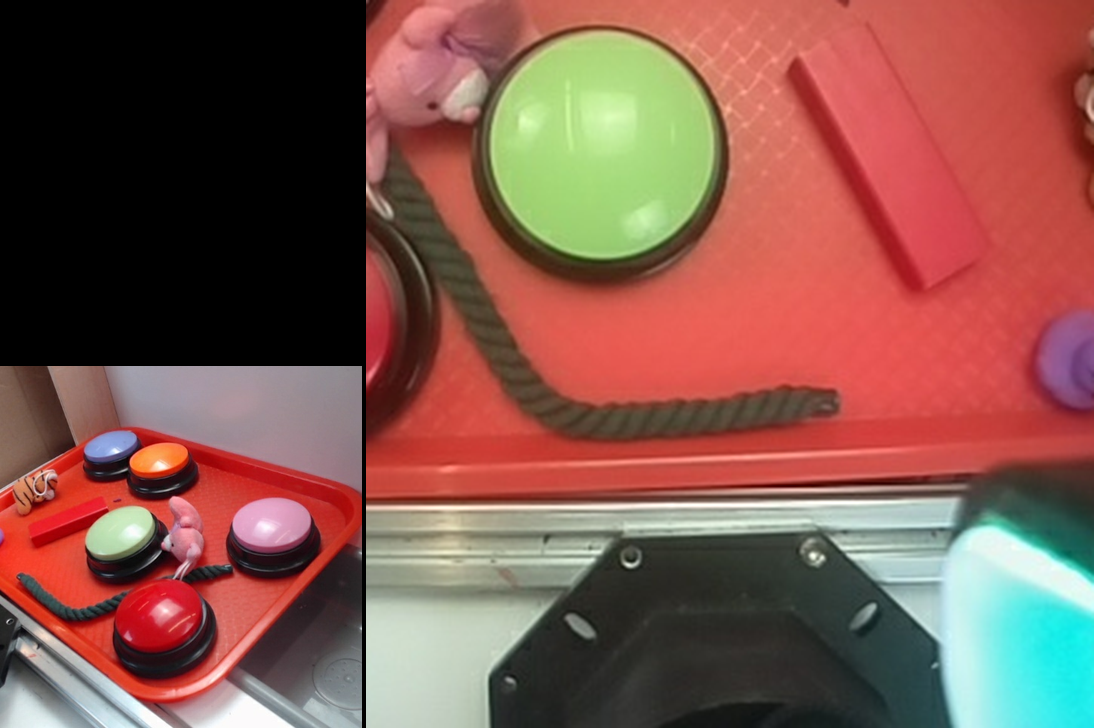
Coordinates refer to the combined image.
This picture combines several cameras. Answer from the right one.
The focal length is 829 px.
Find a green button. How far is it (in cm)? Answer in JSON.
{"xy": [605, 145], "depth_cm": 27.5}
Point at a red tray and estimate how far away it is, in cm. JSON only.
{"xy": [639, 443], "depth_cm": 30.7}
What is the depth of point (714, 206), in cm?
28.5
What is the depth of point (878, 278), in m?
0.306
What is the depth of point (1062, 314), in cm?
30.3
